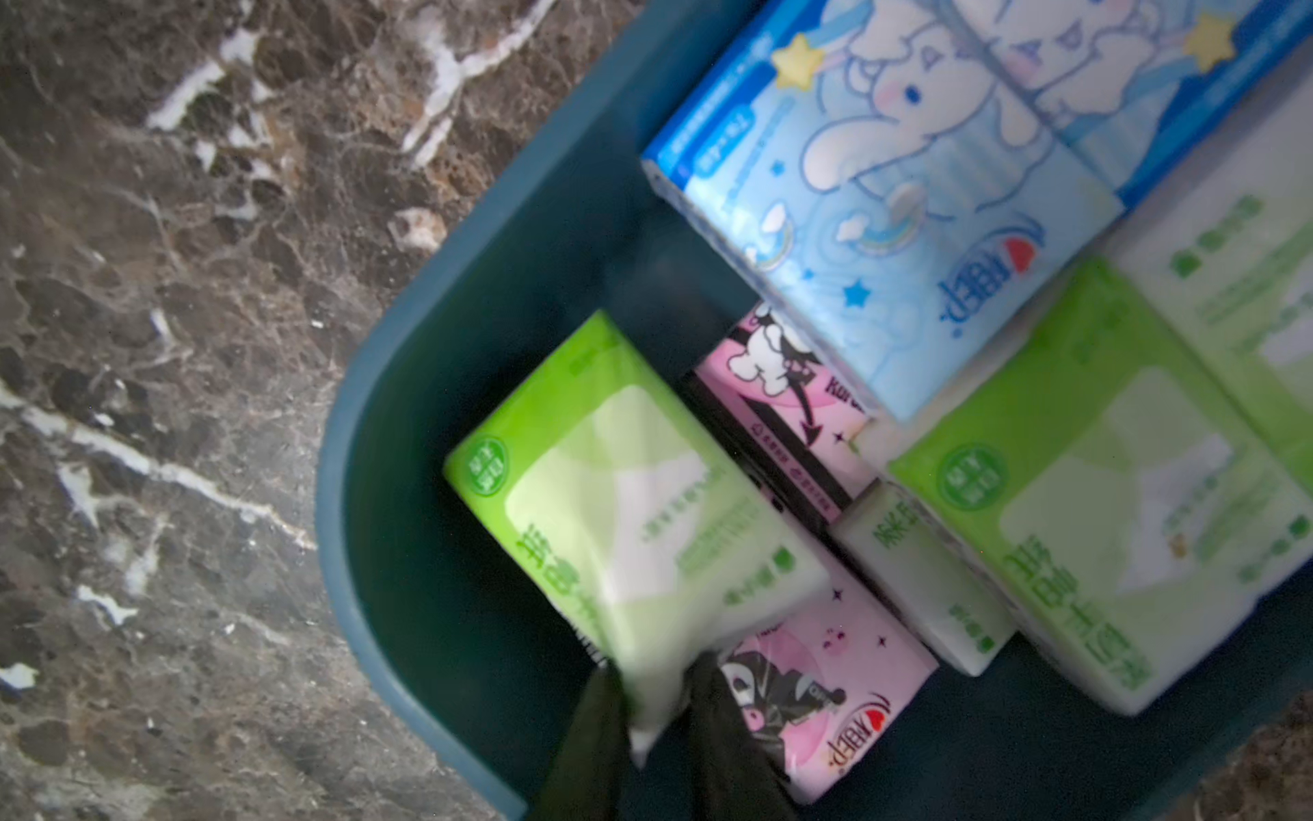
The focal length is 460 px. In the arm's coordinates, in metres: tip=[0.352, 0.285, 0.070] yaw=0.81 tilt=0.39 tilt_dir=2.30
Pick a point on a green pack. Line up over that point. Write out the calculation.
Green pack: pixel (1128, 511)
Going straight down, the gripper lands at: (647, 573)
Error right in the image ≈ 0.086 m
Error up in the image ≈ 0.035 m
Image right, in the arm's axes = (cos(yaw), sin(yaw)) = (cos(0.81), sin(0.81)) = (0.689, 0.724)
Image up, in the arm's axes = (-sin(yaw), cos(yaw)) = (-0.724, 0.689)
Move = error right × image right + error up × image up = 0.086 × (0.689, 0.724) + 0.035 × (-0.724, 0.689) = (0.034, 0.086) m
Goal = tip + move = (0.352, 0.285) + (0.034, 0.086) = (0.386, 0.371) m
Length of the move = √(0.034² + 0.086²) = 0.092 m
Lined up to begin with (within 0.02 m)? 0.092 ≥ 0.02, so no
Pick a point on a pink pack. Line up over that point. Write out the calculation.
Pink pack: pixel (763, 374)
Going straight down, the gripper lands at: (647, 573)
Error right in the image ≈ 0.028 m
Error up in the image ≈ 0.059 m
Image right, in the arm's axes = (cos(yaw), sin(yaw)) = (cos(0.81), sin(0.81)) = (0.689, 0.724)
Image up, in the arm's axes = (-sin(yaw), cos(yaw)) = (-0.724, 0.689)
Move = error right × image right + error up × image up = 0.028 × (0.689, 0.724) + 0.059 × (-0.724, 0.689) = (-0.023, 0.061) m
Goal = tip + move = (0.352, 0.285) + (-0.023, 0.061) = (0.329, 0.346) m
Length of the move = √((-0.023)² + 0.061²) = 0.065 m
Lined up to begin with (within 0.02 m)? 0.065 ≥ 0.02, so no
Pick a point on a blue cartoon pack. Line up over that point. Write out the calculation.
Blue cartoon pack: pixel (864, 169)
Going straight down, the gripper lands at: (647, 573)
Error right in the image ≈ 0.036 m
Error up in the image ≈ 0.092 m
Image right, in the arm's axes = (cos(yaw), sin(yaw)) = (cos(0.81), sin(0.81)) = (0.689, 0.724)
Image up, in the arm's axes = (-sin(yaw), cos(yaw)) = (-0.724, 0.689)
Move = error right × image right + error up × image up = 0.036 × (0.689, 0.724) + 0.092 × (-0.724, 0.689) = (-0.042, 0.089) m
Goal = tip + move = (0.352, 0.285) + (-0.042, 0.089) = (0.310, 0.374) m
Length of the move = √((-0.042)² + 0.089²) = 0.098 m
Lined up to begin with (within 0.02 m)? 0.098 ≥ 0.02, so no
